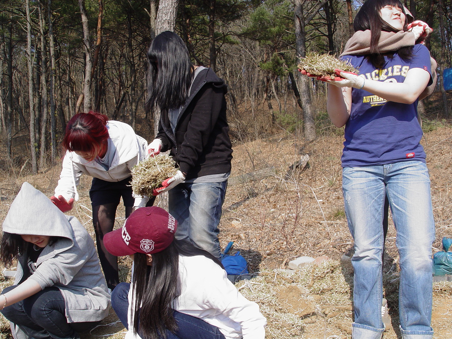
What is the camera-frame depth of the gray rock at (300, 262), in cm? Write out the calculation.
Edges: (288, 267), (314, 258)
Actual size across the line of sight ≈ 25.1 cm
Apparent size = sqrt((314 - 288)^2 + (267 - 258)^2) = 28 px
Focal length ≈ 360 px
Depth = focal length * actual size / apparent size = 360 * 25.1 / 28 = 322.7 cm
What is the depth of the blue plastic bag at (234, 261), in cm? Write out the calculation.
Edges: (229, 241), (246, 274)
Actual size across the line of sight ≈ 32.7 cm
Apparent size = sqrt((246 - 229)^2 + (274 - 241)^2) = 37 px
Depth = focal length * actual size / apparent size = 360 * 32.7 / 37 = 318.2 cm
